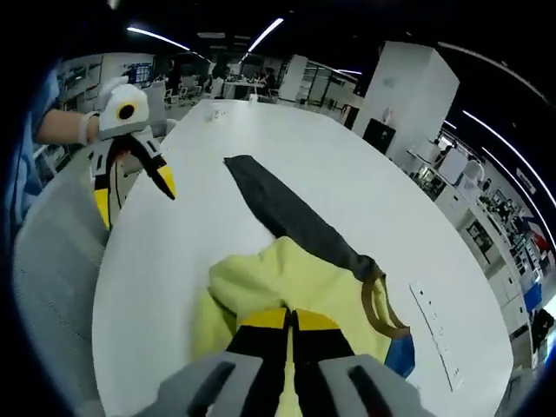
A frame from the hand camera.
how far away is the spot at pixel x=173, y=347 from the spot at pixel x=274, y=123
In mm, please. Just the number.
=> 948
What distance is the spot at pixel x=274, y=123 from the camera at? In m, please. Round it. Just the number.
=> 0.83
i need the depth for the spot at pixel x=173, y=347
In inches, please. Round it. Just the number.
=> 6
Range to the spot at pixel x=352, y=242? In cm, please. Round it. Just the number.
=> 36
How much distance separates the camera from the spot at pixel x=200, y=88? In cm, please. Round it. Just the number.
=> 371
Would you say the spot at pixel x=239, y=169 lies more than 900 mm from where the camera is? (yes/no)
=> no
